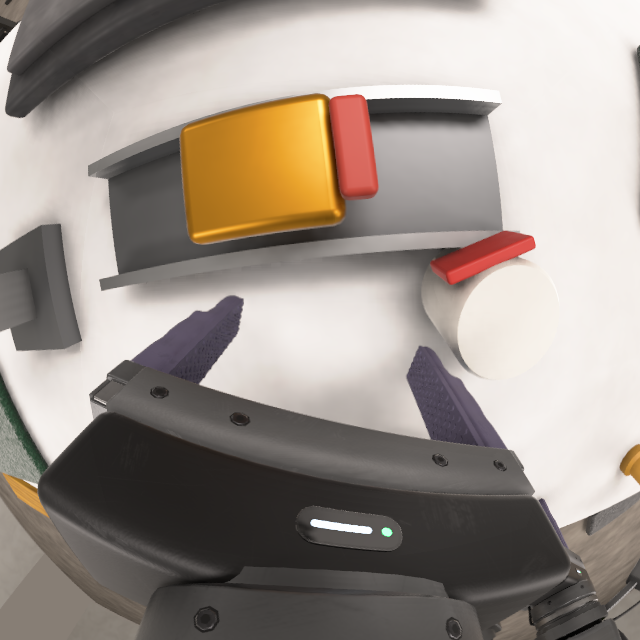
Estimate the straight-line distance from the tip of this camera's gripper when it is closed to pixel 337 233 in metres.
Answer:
0.075

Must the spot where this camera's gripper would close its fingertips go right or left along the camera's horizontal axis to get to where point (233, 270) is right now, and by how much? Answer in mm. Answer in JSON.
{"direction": "left", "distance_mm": 77}

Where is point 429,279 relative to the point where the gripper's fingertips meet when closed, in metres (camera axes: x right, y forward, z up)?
(0.073, 0.024, 0.041)

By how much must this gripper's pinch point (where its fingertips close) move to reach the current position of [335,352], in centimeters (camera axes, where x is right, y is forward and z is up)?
(0.8, 6.8, -1.5)

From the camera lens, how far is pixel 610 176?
17.7 centimetres

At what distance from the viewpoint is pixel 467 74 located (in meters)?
0.176

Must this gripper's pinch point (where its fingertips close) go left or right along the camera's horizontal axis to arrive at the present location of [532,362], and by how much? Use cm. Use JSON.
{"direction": "right", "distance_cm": 12.6}

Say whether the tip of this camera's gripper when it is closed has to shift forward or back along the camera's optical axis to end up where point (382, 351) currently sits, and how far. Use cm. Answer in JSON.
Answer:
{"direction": "forward", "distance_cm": 6.3}

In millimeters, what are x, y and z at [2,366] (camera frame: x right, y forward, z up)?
(-573, 333, -84)

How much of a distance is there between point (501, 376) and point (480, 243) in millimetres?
82

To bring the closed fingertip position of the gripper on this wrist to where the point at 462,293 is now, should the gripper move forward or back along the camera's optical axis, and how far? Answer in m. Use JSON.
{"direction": "back", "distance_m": 0.035}

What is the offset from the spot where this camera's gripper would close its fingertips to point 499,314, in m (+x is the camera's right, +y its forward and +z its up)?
(0.093, -0.037, 0.015)

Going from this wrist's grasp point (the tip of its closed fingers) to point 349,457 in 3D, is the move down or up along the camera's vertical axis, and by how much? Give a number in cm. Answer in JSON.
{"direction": "down", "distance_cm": 1.8}

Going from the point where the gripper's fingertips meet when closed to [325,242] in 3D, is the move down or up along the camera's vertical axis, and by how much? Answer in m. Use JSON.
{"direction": "up", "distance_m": 0.060}

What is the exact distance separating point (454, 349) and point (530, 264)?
0.065 m

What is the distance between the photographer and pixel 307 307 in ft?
0.805

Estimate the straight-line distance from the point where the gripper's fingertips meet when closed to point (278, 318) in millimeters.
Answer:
77

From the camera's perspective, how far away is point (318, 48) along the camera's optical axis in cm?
18.4

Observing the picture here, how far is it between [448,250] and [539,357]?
10.0 centimetres

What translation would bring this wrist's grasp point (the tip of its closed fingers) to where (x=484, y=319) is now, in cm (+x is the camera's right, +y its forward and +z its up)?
(8.4, -3.5, 1.2)
